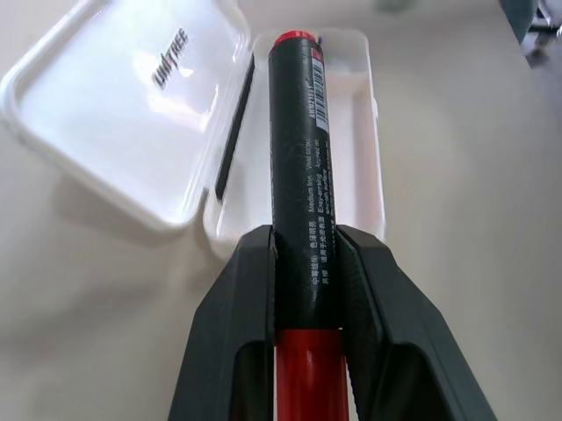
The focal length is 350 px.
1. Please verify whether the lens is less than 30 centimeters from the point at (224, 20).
Yes
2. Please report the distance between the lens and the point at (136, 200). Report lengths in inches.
5.6 inches from the camera.
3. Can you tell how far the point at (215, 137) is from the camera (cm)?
Estimated at 19.3 centimeters.
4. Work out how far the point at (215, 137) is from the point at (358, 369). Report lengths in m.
Around 0.153 meters, point to point.
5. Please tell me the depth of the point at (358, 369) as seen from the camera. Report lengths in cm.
The camera is 6.9 centimeters from the point at (358, 369).
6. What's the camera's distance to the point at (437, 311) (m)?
About 0.063 meters.
